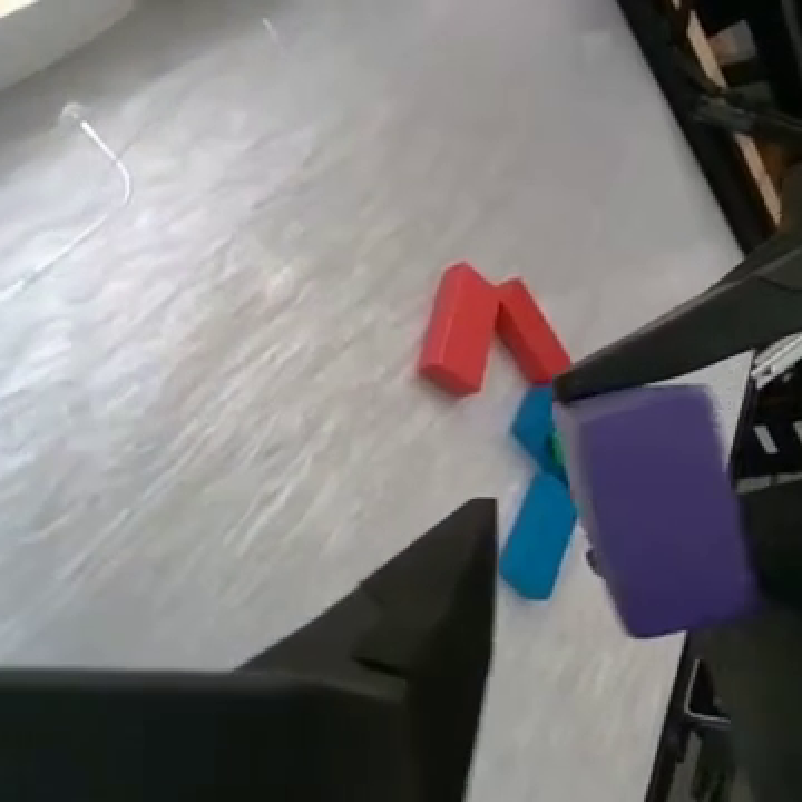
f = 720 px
Q: Dragging a cursor across the photo from the left edge to the right edge, which would it pass first, the red block at (466, 299) or the long purple block at (656, 497)?
A: the red block
Q: For a time-of-flight sensor at the lens, would the red block at (466, 299) or the long purple block at (656, 497) return its echo earlier? Answer the long purple block at (656, 497) or the red block at (466, 299).
A: the long purple block
Q: Suppose a bug flipped the camera feed horizontally. Would the red block at (466, 299) then show up to the left or right of the long purple block at (656, 497)?
A: right
Q: If rows were numbered upward starting from the bottom edge, which of the long purple block at (656, 497) or the red block at (466, 299) would be in a lower-numbered row?
A: the long purple block
